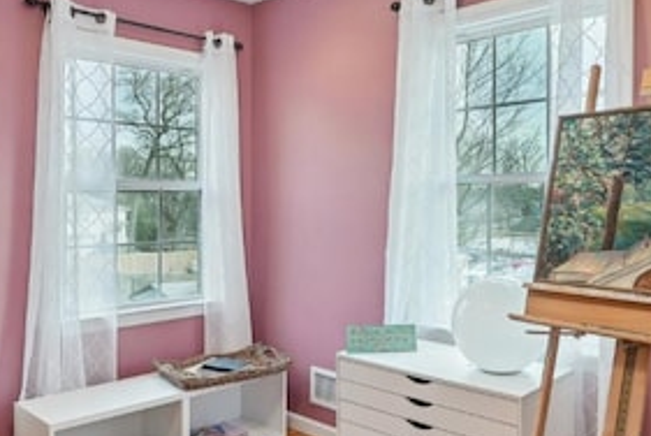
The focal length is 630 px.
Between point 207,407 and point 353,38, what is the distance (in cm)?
211

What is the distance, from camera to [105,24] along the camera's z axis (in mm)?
3165

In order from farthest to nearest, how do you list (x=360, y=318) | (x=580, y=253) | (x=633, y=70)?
(x=360, y=318) → (x=633, y=70) → (x=580, y=253)

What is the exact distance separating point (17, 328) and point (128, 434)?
0.76 m

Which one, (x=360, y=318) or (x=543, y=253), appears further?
(x=360, y=318)

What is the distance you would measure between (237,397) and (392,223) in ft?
4.77

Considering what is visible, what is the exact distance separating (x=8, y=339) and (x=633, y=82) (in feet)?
9.43

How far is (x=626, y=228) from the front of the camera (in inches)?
65.3

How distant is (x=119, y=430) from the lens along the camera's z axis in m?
3.29

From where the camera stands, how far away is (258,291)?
3888 millimetres

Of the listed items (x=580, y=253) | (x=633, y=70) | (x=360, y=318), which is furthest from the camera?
(x=360, y=318)

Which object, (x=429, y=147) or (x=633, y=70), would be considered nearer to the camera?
(x=633, y=70)

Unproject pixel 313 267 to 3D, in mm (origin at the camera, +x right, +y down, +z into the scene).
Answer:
(-48, 265, 3527)

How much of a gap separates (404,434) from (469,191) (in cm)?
110

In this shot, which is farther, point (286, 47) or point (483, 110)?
point (286, 47)

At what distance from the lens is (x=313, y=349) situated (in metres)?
3.55

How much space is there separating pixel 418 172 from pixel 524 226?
53 cm

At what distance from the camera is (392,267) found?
9.66 feet

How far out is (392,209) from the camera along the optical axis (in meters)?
2.92

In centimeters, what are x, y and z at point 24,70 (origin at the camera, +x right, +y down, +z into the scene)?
(-138, -69, 303)

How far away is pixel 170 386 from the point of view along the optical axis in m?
3.18

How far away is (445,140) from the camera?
277 centimetres

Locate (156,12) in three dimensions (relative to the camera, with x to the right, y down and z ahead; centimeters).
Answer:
(-90, -111, 344)
